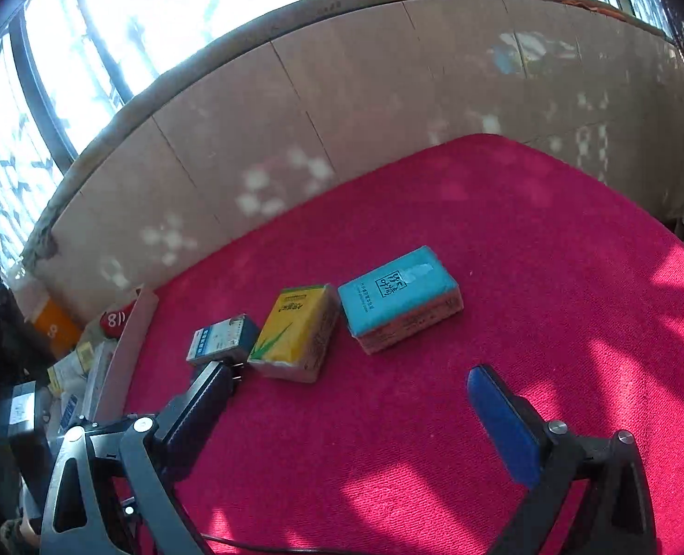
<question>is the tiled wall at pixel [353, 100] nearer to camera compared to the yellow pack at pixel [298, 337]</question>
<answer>no</answer>
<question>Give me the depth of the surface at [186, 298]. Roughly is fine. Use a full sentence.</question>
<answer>The z-distance from the camera to the surface at [186, 298] is 38 cm.</answer>
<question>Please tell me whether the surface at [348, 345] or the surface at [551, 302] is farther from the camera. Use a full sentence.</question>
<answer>In this photo, of the surface at [348, 345] and the surface at [551, 302], the more distant one is the surface at [348, 345].</answer>
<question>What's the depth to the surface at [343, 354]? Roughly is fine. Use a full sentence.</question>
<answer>From the viewpoint of this photo, the surface at [343, 354] is 20 cm away.</answer>
